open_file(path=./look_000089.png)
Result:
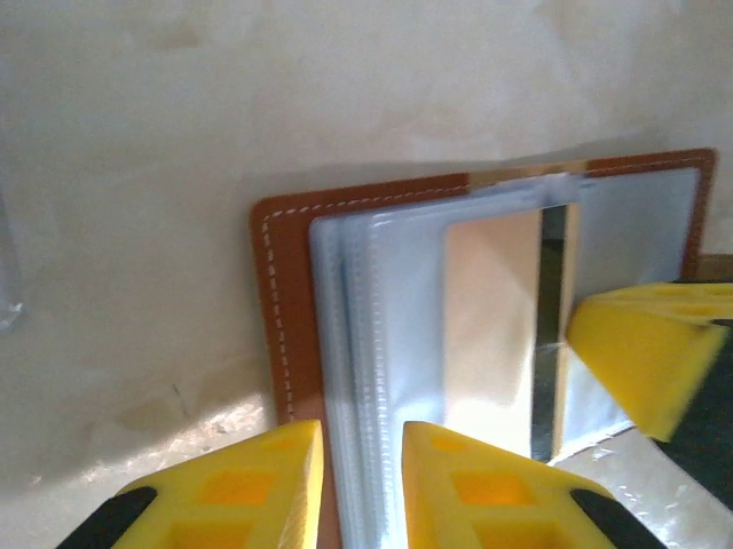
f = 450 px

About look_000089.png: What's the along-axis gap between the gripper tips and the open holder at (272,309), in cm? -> 1.4 centimeters
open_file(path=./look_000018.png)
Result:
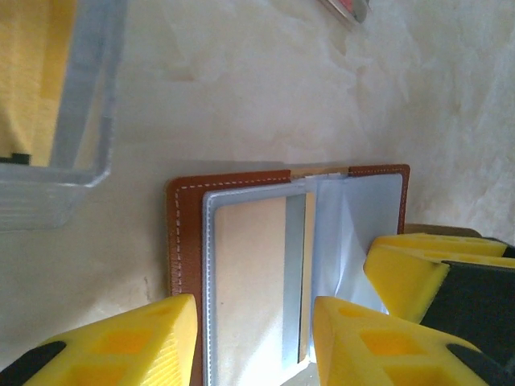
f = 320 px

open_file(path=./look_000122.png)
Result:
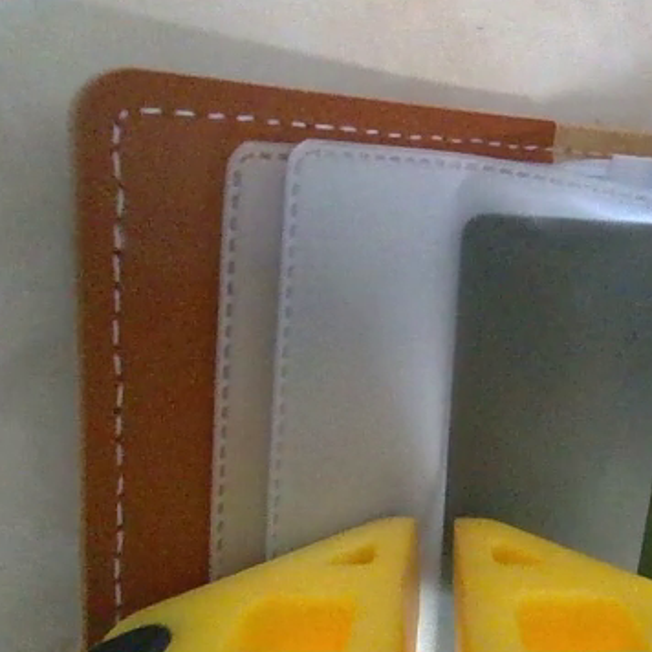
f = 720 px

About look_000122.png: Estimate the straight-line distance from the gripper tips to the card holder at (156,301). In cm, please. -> 4.9 centimeters
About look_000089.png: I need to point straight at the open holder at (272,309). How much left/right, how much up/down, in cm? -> 1.9 centimeters left, then 2.4 centimeters up
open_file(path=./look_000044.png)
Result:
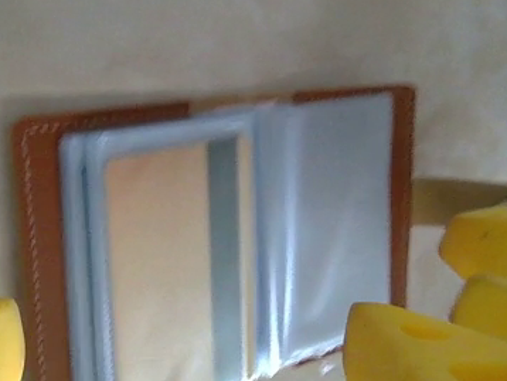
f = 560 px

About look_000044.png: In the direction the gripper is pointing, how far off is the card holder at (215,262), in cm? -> 7.1 centimeters
